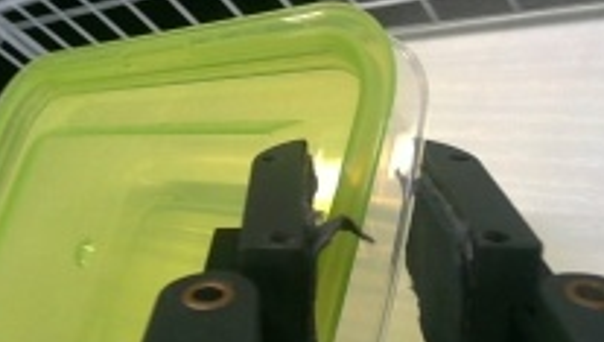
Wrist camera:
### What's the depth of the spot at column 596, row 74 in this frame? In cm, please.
approximately 15.6 cm

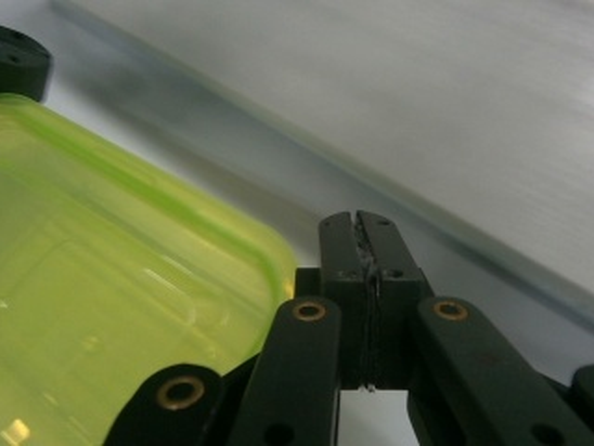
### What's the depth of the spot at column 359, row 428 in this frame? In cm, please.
approximately 12.7 cm

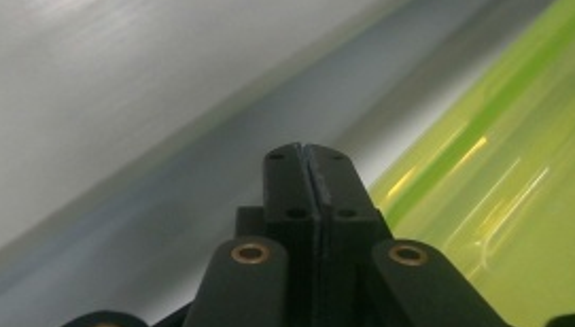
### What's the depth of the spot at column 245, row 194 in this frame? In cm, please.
approximately 15.7 cm

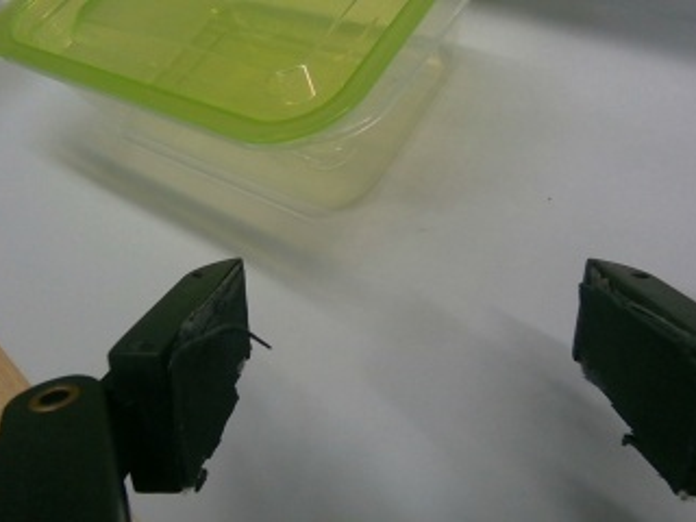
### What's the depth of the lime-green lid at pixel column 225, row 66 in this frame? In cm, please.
approximately 20.6 cm

